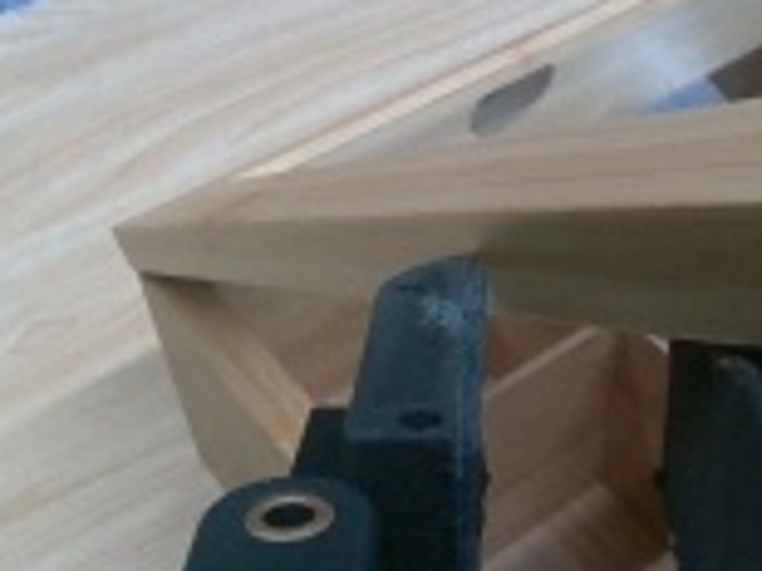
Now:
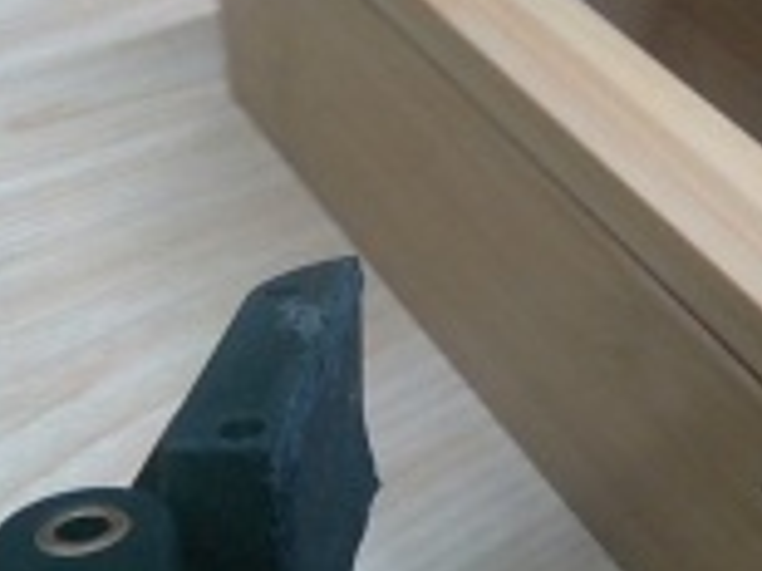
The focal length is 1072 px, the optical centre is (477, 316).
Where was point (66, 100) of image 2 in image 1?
[40, 482]
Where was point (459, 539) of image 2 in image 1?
out of view
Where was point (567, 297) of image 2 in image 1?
out of view
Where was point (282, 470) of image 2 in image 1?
on the gripper
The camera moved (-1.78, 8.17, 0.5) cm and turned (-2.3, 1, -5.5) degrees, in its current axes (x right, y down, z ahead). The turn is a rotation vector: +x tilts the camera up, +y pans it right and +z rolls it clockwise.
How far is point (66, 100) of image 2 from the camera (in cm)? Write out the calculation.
In image 1: (40, 482)
Lens distortion: small
With the camera's turn undone = (40, 482) rotated by (2.3, -1, 5.5) degrees = (8, 396)
Disparity in y = 396 − 100 = 296 px
Pixels from centre = 396 − 316 = 80 px
Depth = (focal length × move down − pixels from centre × move ahead) / disparity = (1072 × 8.17 − 80 × 0.5) / 296 = (8758.24 − 40) / 296 = 8718.24 / 296 = 29.5 cm
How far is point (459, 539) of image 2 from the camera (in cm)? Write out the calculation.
In image 1: out of view, so can't triangulate
Depth by eye ≈ 21.6 cm
